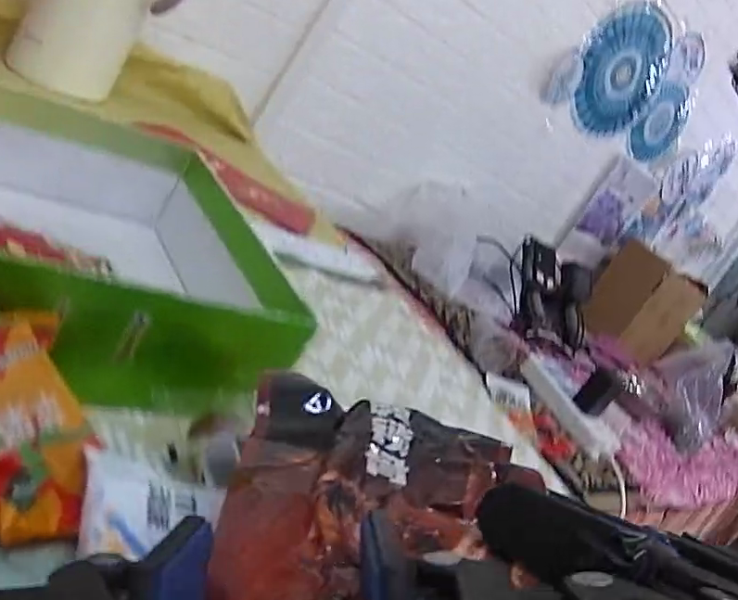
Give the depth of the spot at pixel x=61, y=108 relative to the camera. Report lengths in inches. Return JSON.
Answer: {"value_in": 16.0}
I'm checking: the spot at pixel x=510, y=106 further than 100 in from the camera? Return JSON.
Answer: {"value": false}
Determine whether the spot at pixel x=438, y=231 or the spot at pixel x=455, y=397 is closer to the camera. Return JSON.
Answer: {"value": "spot at pixel x=455, y=397"}
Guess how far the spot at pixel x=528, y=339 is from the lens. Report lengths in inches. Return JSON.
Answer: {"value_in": 46.9}
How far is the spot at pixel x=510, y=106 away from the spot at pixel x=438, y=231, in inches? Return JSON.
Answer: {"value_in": 11.1}
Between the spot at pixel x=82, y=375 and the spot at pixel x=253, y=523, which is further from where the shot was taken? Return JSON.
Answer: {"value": "spot at pixel x=82, y=375"}
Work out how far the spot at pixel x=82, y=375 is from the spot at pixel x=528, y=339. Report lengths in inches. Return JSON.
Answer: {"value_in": 39.1}
